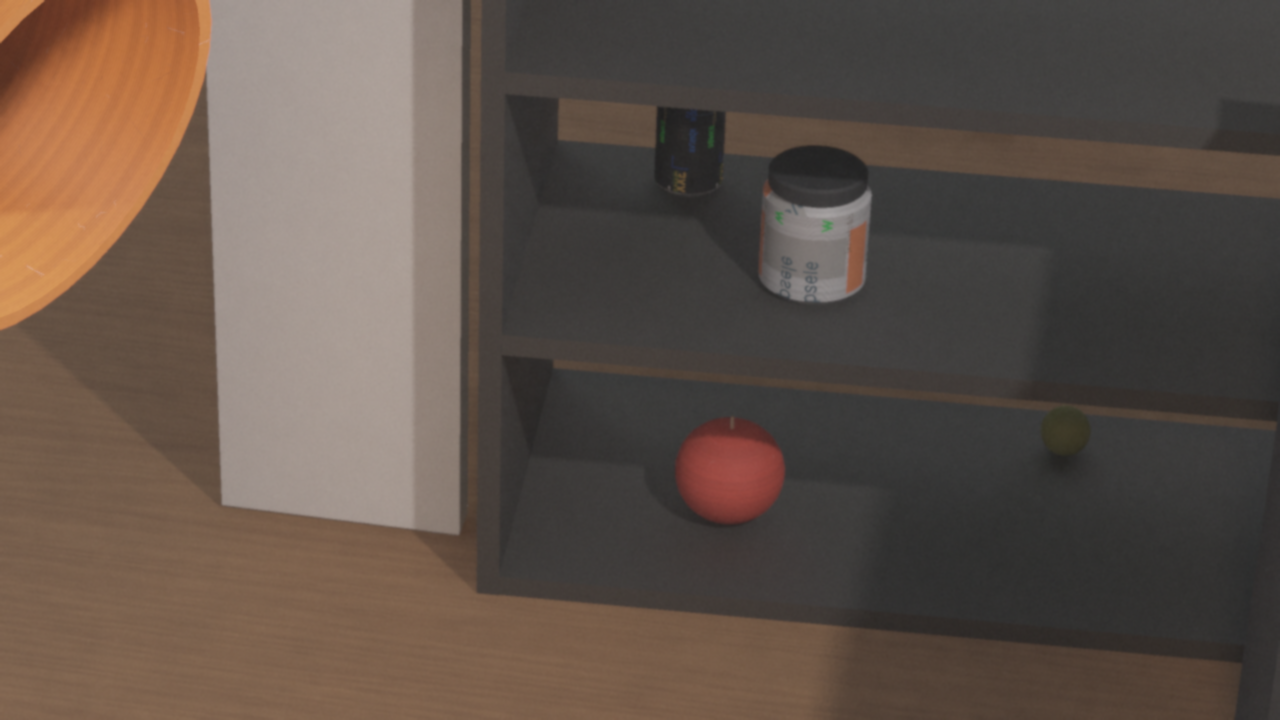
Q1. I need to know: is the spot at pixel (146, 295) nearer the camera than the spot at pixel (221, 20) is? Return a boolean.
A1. false

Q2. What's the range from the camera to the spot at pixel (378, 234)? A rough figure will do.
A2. ~2.7 metres

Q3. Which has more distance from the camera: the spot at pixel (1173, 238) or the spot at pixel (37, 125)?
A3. the spot at pixel (1173, 238)

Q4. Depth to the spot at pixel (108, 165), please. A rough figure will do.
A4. ~0.7 metres

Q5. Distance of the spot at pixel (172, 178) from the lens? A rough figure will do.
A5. ~3.3 metres

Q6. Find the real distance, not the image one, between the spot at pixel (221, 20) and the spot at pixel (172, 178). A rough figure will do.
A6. ~0.7 metres

